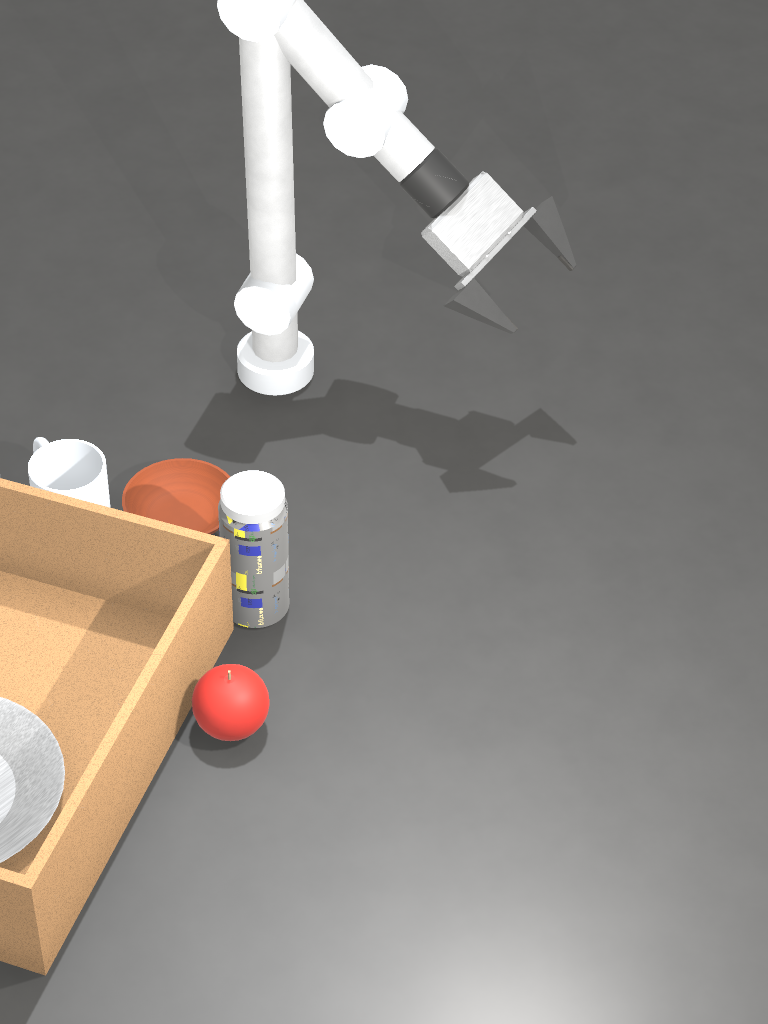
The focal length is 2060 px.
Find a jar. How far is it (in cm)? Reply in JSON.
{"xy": [256, 546], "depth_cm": 185.1}
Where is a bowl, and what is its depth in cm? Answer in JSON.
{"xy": [177, 493], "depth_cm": 205.5}
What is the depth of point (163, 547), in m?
1.871
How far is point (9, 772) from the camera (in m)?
1.799
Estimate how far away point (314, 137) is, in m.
2.506
